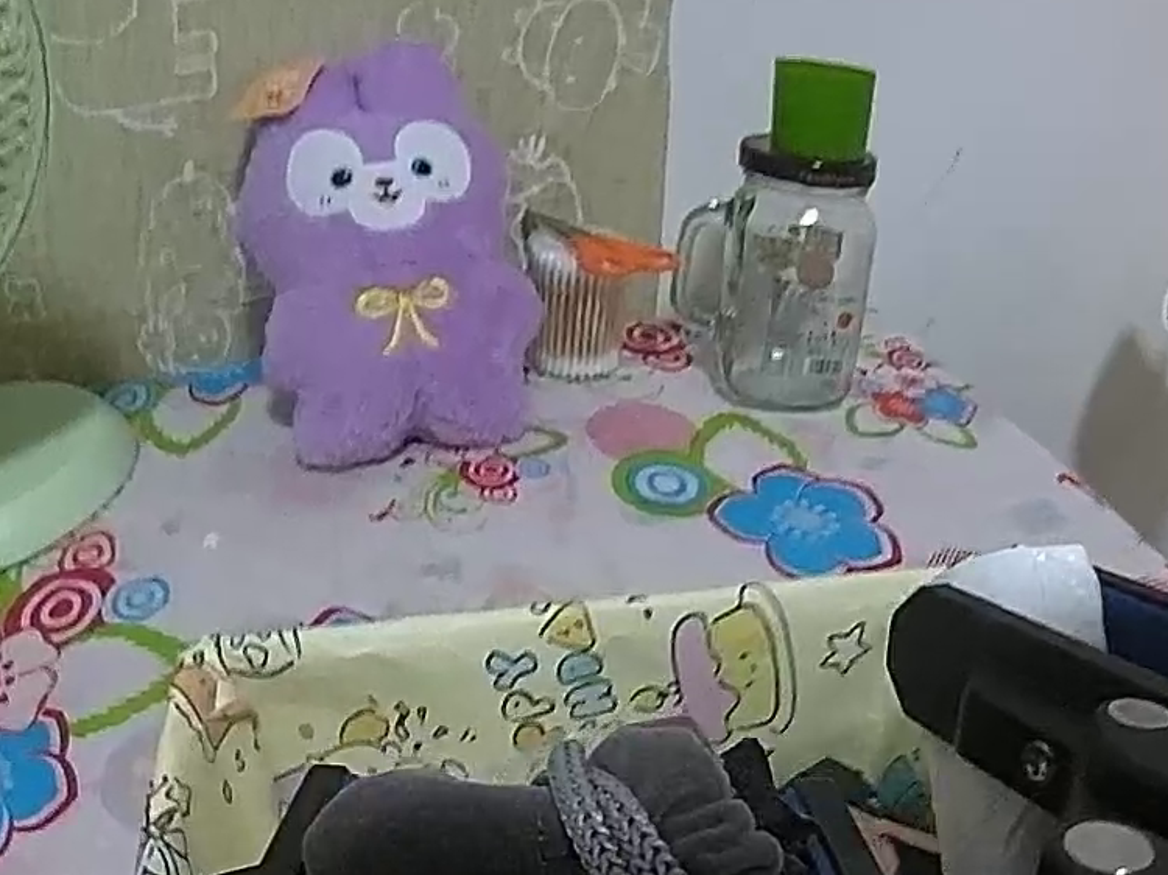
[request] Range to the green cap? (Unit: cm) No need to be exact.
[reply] 42 centimeters.
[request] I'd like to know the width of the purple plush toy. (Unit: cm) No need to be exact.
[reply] 12 centimeters.
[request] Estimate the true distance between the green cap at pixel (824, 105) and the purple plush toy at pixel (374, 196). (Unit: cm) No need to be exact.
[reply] 22 centimeters.
